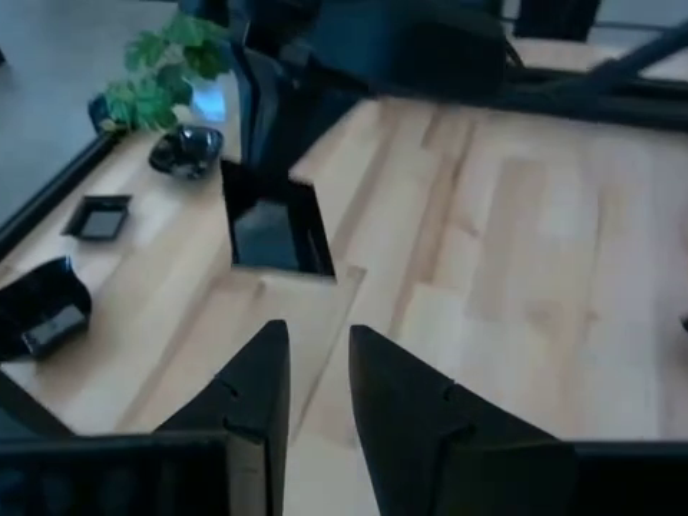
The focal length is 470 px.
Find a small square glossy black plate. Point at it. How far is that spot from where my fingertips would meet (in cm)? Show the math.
Where the fingertips would meet: pixel (323, 343), depth ≈ 11.0 cm
Small square glossy black plate: pixel (96, 221), depth ≈ 49.9 cm
Forward = object depth − fingertip depth = 49.9 − 11.0 = 38.9 cm
Right of the fingertips ≈ -20.8 cm
Down from the fingertips ≈ -6.3 cm
Distance = √(forward² + right² + down²) = √(38.9² + (-20.8)² + (-6.3)²) = 44.6 cm
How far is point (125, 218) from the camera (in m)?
0.499
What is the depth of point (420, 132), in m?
0.536
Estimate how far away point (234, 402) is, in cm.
6.7
